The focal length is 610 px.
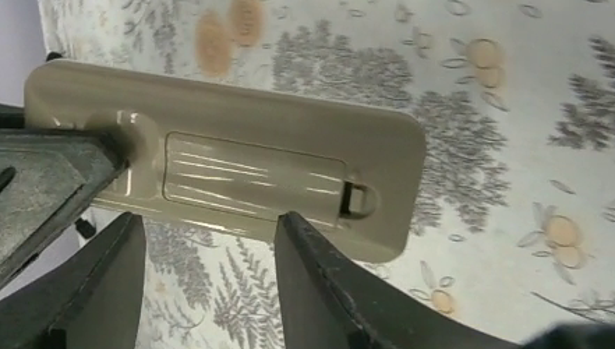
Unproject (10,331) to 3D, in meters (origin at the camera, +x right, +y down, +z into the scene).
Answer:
(-0.038, 0.020, 0.072)

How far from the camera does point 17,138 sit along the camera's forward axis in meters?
0.181

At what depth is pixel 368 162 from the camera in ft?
0.593

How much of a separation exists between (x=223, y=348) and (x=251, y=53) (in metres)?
0.213

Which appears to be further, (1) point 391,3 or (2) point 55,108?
(1) point 391,3

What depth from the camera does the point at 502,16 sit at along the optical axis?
0.645ft

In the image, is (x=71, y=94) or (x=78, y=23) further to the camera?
(x=78, y=23)

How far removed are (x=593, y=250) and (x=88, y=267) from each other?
0.151 metres

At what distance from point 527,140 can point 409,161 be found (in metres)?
0.044

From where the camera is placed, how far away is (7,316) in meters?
0.079

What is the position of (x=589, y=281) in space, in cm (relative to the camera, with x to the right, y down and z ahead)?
(8.3, 3.2, 19.6)

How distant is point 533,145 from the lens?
0.199 m

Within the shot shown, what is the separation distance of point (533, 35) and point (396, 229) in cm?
7.1

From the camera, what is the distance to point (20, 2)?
0.695 meters

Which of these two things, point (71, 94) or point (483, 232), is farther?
point (483, 232)

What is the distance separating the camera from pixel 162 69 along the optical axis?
398mm

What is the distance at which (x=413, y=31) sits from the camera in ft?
0.739

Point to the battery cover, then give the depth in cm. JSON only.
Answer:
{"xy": [257, 176], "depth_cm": 18.5}
